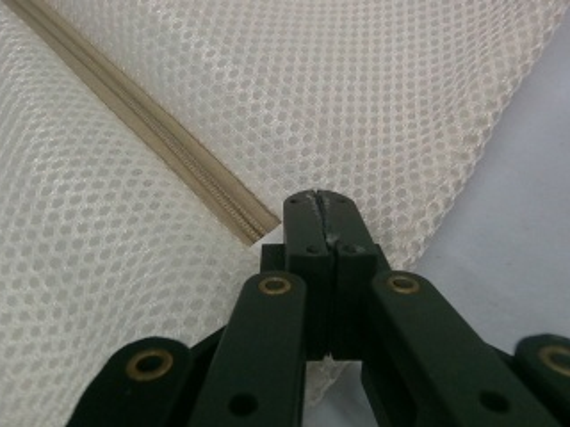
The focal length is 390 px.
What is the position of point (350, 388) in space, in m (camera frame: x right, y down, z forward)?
(0.014, 0.039, 0.085)

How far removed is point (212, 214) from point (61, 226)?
0.132 ft

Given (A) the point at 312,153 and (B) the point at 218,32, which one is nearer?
(A) the point at 312,153

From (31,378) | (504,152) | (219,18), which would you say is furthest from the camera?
(219,18)

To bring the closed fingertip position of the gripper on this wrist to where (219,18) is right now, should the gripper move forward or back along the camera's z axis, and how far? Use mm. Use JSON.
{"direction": "forward", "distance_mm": 44}

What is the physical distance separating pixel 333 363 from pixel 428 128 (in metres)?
0.068

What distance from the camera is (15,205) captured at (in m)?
0.111

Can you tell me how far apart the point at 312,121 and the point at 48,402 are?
9.7 cm

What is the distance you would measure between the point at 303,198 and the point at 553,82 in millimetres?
101

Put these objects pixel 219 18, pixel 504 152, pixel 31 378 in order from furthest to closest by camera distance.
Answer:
pixel 219 18
pixel 504 152
pixel 31 378

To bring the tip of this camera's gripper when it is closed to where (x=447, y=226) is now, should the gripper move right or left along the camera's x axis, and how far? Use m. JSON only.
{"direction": "right", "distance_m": 0.031}

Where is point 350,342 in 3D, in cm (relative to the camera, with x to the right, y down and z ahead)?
(1.3, 2.5, 7.6)

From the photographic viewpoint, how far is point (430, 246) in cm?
9.6

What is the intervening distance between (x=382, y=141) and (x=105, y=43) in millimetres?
123

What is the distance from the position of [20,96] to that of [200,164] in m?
0.074

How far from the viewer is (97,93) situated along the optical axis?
0.145 metres

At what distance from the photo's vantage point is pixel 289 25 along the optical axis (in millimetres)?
158

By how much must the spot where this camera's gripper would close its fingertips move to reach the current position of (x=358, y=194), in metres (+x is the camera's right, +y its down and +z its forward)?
(0.008, -0.011, -0.011)

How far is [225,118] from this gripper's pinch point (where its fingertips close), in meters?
0.048

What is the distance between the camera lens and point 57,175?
0.368ft

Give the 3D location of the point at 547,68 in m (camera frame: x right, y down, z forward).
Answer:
(0.090, -0.050, 0.129)

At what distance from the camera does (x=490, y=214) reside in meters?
0.111

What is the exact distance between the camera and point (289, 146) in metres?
0.110

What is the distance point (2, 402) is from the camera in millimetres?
89

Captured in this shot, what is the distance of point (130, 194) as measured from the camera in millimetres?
108

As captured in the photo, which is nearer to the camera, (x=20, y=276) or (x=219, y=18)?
(x=20, y=276)

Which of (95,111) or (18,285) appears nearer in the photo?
(18,285)
